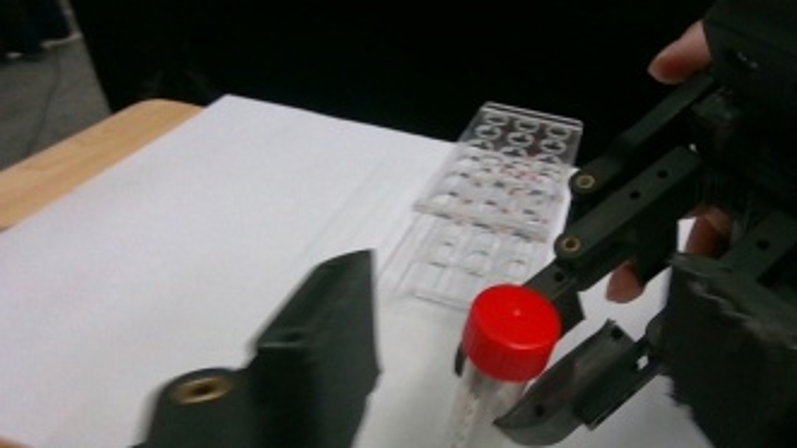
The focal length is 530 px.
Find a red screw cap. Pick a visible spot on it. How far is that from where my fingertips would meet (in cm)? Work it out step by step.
Where the fingertips would meet: at (516, 307), depth: about 11.4 cm
Red screw cap: at (511, 326), depth: about 11.9 cm
Forward = object depth - fingertip depth = 11.9 - 11.4 = 0.5 cm
Right of the fingertips: about -0.1 cm
Down from the fingertips: about 0.5 cm
Distance = sqrt(forward^2 + right^2 + down^2) = sqrt(0.5^2 + (-0.1)^2 + 0.5^2) = 0.7 cm
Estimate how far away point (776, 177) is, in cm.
14.3
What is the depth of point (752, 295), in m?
0.08
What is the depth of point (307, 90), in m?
1.20
